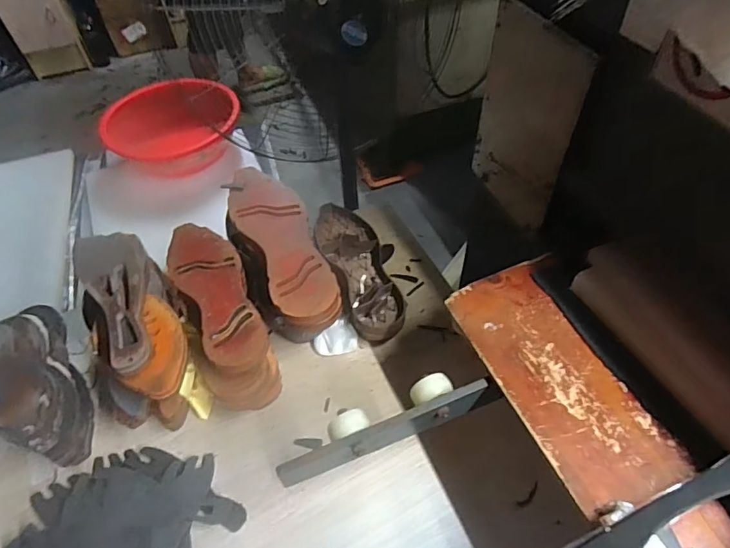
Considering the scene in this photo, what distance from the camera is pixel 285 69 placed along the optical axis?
8.695 feet

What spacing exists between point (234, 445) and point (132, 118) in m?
1.15

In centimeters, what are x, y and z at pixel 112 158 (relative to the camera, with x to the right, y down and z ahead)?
(-82.0, -37.3, 158.3)

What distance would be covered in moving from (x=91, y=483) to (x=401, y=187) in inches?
64.17

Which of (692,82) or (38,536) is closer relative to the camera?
(692,82)

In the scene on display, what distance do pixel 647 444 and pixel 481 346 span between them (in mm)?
181

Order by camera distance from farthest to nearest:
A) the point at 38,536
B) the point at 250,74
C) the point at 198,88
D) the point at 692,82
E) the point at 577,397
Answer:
the point at 250,74 → the point at 198,88 → the point at 38,536 → the point at 577,397 → the point at 692,82

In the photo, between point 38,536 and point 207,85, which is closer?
point 38,536

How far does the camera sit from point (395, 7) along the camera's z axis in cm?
164.9

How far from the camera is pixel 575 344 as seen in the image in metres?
0.54

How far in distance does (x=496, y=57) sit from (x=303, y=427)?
1.879ft

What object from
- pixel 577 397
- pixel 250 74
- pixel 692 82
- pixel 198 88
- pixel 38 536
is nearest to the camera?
pixel 692 82

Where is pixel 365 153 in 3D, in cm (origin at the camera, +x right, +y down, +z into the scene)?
(-0.1, -52.9, 214.3)

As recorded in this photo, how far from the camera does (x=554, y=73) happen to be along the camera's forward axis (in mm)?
553

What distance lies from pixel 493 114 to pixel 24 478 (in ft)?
2.70

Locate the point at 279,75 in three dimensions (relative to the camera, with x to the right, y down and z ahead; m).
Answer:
(-0.441, -1.018, 2.511)

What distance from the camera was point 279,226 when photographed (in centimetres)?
75.6

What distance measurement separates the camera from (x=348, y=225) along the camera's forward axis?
880mm

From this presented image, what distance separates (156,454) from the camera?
0.69 meters

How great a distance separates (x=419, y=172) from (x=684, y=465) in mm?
1794

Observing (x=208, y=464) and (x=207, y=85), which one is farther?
(x=207, y=85)

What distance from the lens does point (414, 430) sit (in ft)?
1.74

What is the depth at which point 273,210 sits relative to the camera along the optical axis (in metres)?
0.78
